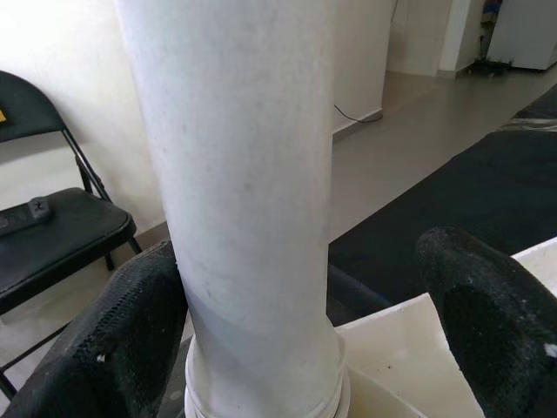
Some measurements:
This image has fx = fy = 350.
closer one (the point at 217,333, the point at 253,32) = the point at 253,32
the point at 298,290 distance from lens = 7.5 cm
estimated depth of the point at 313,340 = 8.6 cm
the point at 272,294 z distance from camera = 7.2 cm
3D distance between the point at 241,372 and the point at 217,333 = 1.2 cm
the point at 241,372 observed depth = 8.1 cm
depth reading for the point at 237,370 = 8.1 cm
